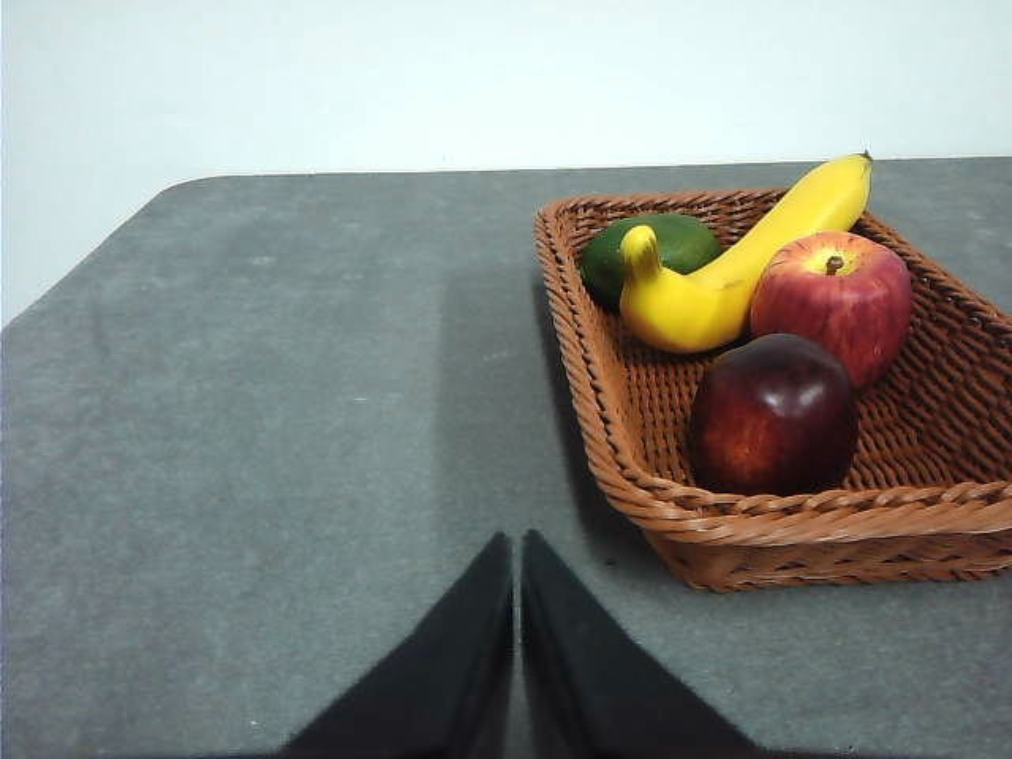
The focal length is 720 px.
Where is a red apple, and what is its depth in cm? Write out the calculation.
Pixel: (834, 299)
Endpoints: (768, 266), (907, 335)
Apparent size = sqrt((907 - 768)**2 + (335 - 266)**2) = 155 px
Actual size ~ 6.8 cm
Depth = focal length * actual size / apparent size = 720 * 6.8 / 155 = 31.6 cm
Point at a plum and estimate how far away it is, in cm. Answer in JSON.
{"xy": [774, 415], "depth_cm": 26.4}
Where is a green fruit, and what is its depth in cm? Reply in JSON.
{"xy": [683, 242], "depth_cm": 39.4}
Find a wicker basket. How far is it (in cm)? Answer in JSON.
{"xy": [791, 521], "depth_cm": 21.0}
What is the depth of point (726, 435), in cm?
27.6
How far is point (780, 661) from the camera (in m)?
0.24
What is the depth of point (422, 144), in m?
0.68
